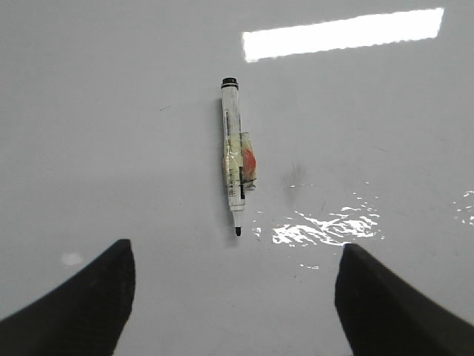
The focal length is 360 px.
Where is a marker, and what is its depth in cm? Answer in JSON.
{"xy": [229, 88], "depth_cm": 31.5}
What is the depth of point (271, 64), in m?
0.35
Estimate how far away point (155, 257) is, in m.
0.33
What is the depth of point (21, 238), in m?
0.33
